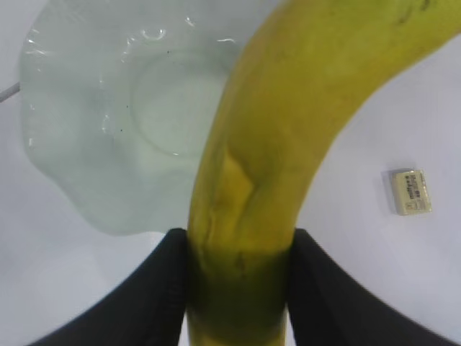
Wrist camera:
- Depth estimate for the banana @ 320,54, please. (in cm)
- 8.6 cm
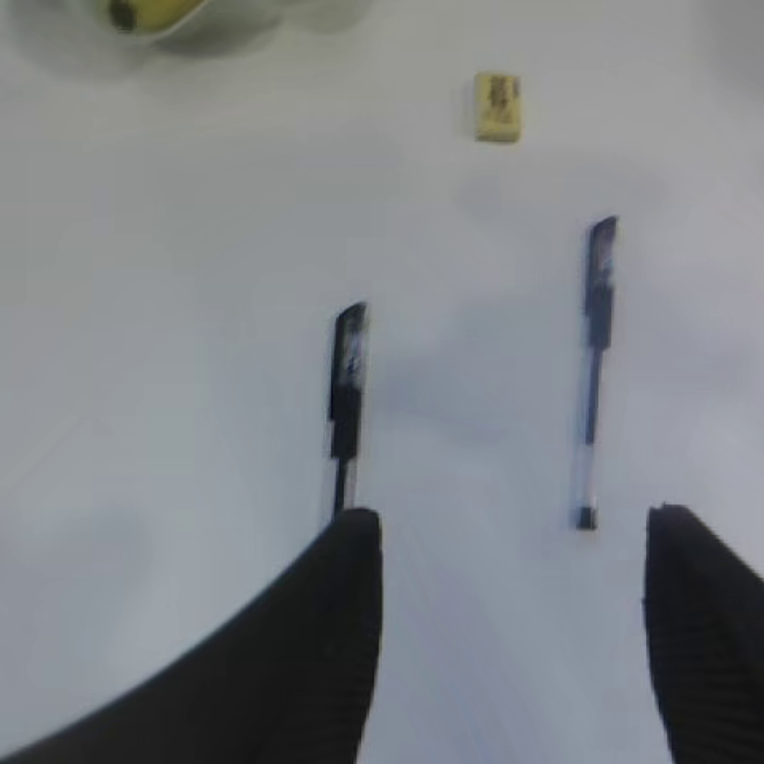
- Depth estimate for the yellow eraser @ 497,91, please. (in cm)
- 39.2 cm
